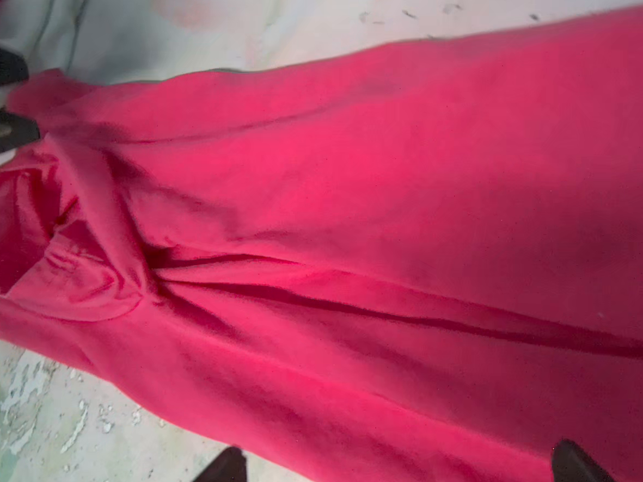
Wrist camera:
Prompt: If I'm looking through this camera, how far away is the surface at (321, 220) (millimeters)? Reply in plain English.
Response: It's roughly 202 mm from the lens.

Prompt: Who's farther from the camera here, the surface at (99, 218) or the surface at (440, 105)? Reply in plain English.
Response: My answer is the surface at (99, 218).

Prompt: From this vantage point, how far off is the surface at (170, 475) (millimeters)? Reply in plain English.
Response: It's about 240 mm away.

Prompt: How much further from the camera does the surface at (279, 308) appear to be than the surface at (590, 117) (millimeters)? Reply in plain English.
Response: Around 72 mm, I think.

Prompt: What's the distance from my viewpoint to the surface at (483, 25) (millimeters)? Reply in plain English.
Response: Roughly 179 mm from the viewpoint.

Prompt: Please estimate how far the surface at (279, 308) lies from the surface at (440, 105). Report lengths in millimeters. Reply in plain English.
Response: ~128 mm

